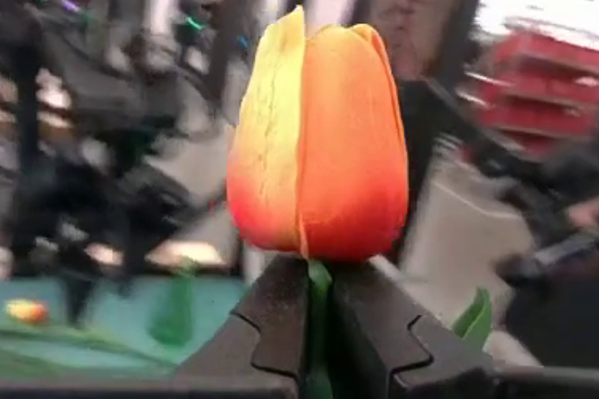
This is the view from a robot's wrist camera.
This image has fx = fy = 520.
### What would you say the width of the orange tulip at (x=316, y=168) is?
about 1.3 in

